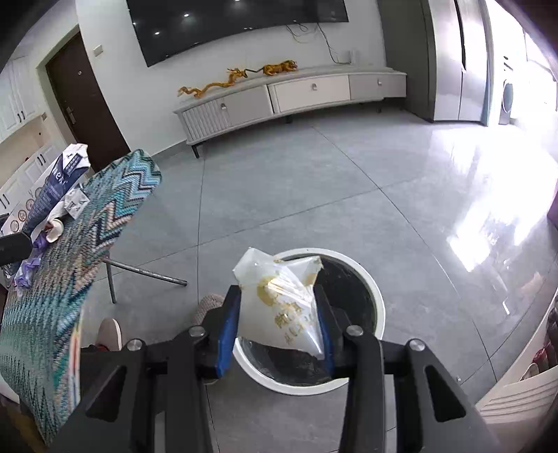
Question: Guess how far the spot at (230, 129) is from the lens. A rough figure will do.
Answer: It's 132 centimeters away.

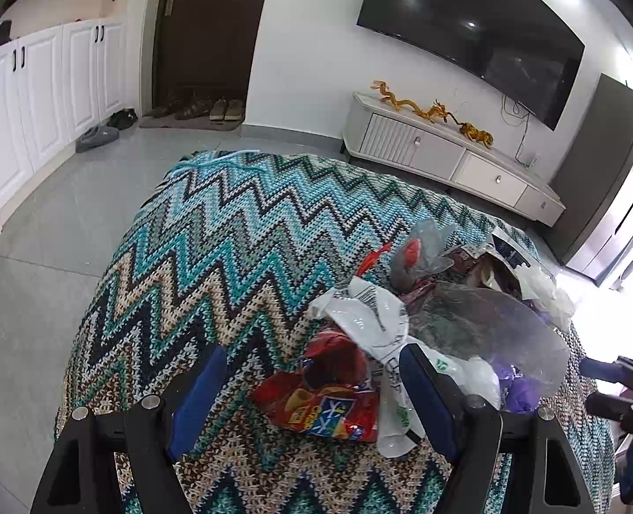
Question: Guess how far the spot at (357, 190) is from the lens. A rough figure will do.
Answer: It's 34 centimeters away.

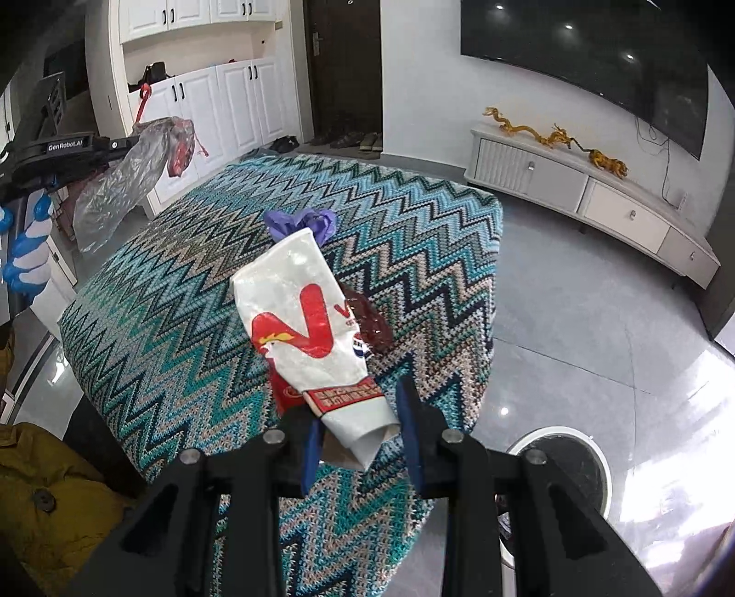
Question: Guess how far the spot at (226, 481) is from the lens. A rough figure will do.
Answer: It's 6 centimeters away.

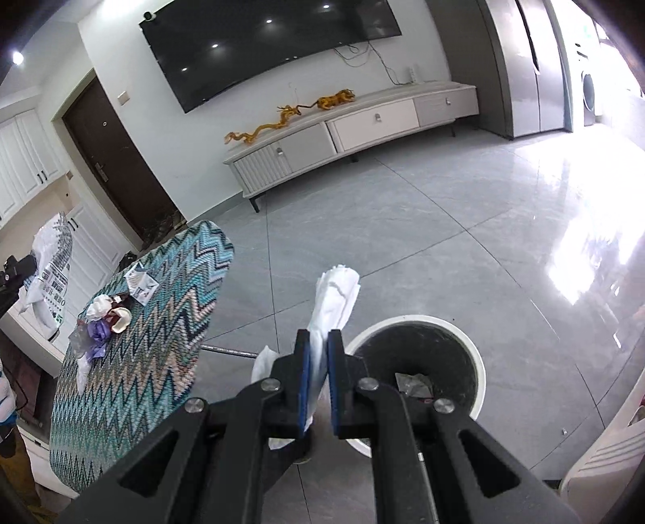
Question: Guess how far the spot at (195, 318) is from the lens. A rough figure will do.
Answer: It's 30 centimeters away.

